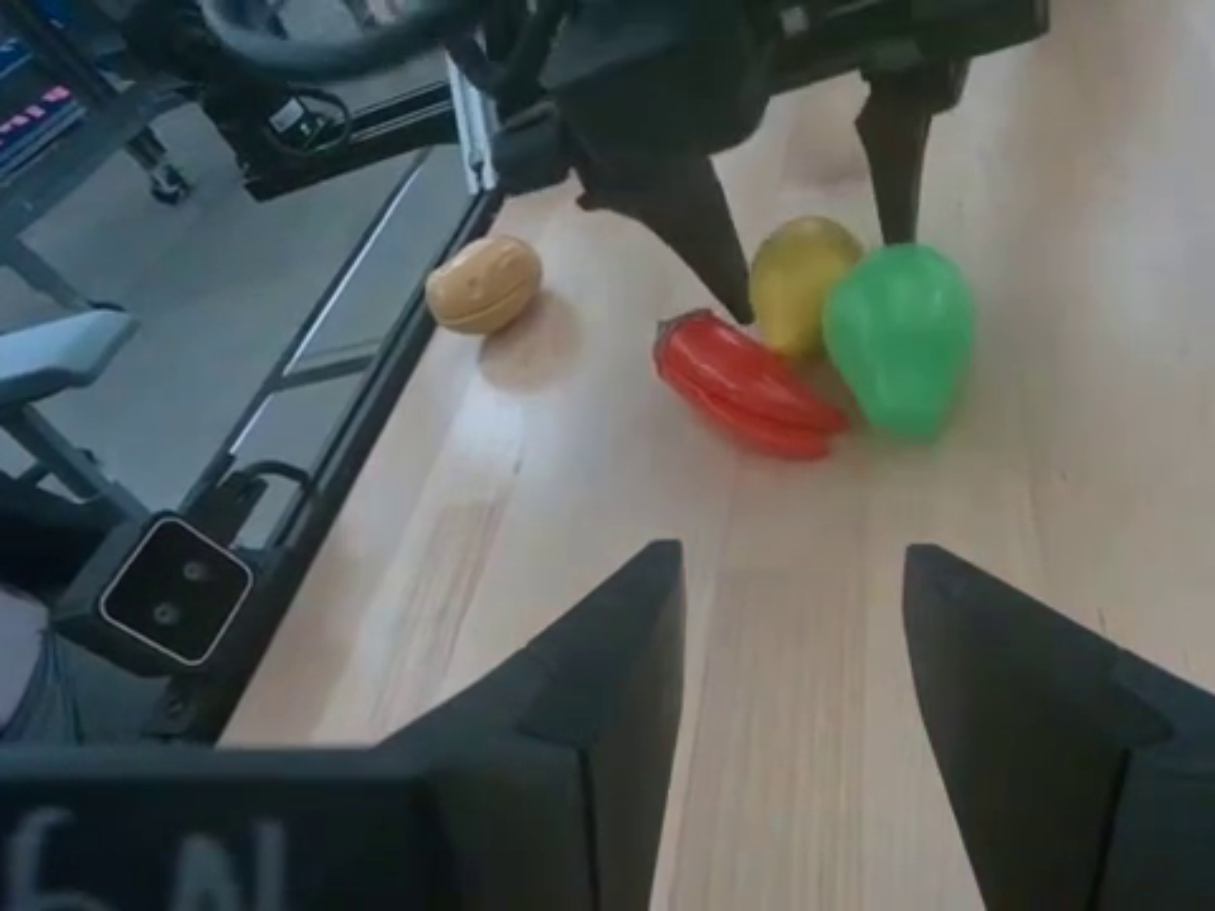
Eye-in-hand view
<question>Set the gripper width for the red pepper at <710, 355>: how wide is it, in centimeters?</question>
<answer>2.3 cm</answer>
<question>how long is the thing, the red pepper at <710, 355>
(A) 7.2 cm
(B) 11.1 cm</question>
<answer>A</answer>
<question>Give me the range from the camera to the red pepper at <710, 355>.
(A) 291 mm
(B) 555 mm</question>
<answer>A</answer>
